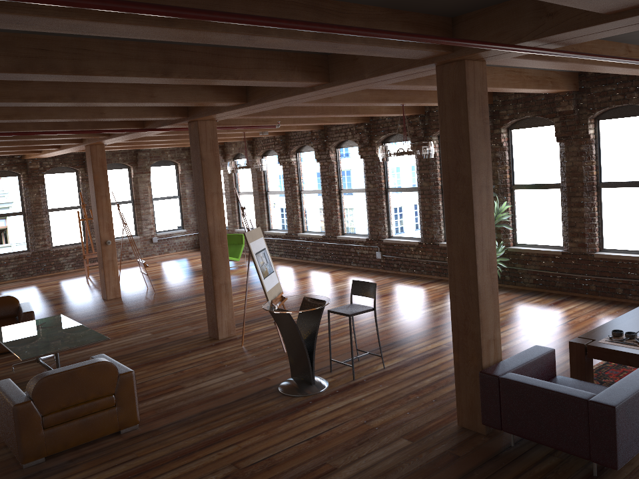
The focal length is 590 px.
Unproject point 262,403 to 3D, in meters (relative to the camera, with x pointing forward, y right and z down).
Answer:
(6.03, -0.57, 1.65)

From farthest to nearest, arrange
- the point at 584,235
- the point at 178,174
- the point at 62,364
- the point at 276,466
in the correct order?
the point at 178,174 → the point at 584,235 → the point at 62,364 → the point at 276,466

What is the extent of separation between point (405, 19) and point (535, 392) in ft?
9.46

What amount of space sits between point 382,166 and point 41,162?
9.12 metres

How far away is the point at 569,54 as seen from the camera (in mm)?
4435

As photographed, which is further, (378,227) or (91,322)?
(378,227)

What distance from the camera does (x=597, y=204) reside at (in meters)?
8.93

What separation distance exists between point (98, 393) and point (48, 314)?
625cm

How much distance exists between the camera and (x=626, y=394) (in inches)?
164

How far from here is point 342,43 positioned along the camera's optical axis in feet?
12.5

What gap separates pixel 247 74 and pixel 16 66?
184cm

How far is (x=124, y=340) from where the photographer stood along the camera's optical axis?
8.77 meters

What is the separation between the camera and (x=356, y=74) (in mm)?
5358

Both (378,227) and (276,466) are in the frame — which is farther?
(378,227)

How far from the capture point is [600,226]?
8.96m

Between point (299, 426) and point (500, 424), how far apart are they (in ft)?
5.81

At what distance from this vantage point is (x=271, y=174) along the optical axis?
50.6 ft

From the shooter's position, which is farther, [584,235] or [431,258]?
[431,258]

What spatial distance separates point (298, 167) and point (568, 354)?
894 centimetres

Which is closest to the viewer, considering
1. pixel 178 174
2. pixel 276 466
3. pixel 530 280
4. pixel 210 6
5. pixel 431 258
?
pixel 210 6

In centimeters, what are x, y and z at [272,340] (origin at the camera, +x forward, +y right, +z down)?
(818, -64, 138)

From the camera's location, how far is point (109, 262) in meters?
11.7

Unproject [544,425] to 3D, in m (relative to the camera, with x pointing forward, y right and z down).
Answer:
(4.41, 1.65, 1.36)
